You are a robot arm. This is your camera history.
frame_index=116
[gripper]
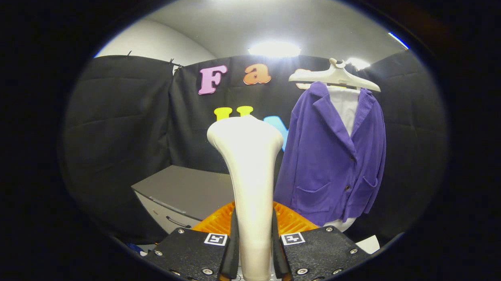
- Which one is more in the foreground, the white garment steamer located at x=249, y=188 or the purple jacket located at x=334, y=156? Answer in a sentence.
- Comparing the white garment steamer located at x=249, y=188 with the purple jacket located at x=334, y=156, the nearer to the camera is the white garment steamer.
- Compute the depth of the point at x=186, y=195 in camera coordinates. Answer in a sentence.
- The picture puts the point at x=186, y=195 at a depth of 38.5 cm.
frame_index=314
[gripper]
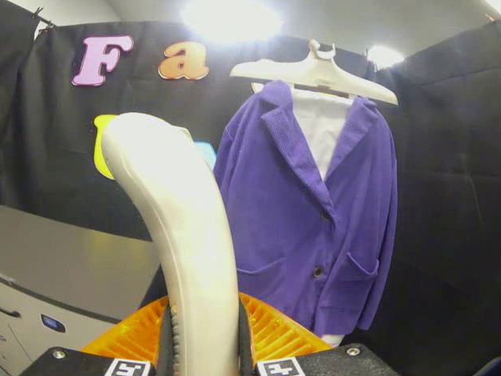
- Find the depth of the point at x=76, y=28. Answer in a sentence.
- The point at x=76, y=28 has a depth from the camera of 85.0 cm.
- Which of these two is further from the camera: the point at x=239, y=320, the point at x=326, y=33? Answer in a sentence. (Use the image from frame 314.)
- Out of the point at x=239, y=320 and the point at x=326, y=33, the one further from the camera is the point at x=326, y=33.
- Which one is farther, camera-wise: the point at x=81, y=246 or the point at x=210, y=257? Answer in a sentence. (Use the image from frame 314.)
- Depth comparison of the point at x=81, y=246 and the point at x=210, y=257: the farther is the point at x=81, y=246.
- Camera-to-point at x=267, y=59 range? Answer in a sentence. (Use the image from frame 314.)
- The camera is separated from the point at x=267, y=59 by 111.1 cm.
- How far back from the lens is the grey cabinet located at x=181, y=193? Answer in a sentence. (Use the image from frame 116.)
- The grey cabinet located at x=181, y=193 has a depth from the camera of 39.6 cm.
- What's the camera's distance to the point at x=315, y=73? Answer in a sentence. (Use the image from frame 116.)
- From the look of it, the point at x=315, y=73 is 37.9 cm from the camera.
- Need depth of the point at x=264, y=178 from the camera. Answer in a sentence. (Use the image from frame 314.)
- The point at x=264, y=178 appears at a camera distance of 48.0 cm.
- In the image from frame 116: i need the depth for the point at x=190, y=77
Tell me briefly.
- The depth of the point at x=190, y=77 is 99.1 cm.
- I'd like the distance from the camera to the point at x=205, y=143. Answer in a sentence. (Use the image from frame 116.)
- From the lens, the point at x=205, y=143 is about 103.5 cm away.
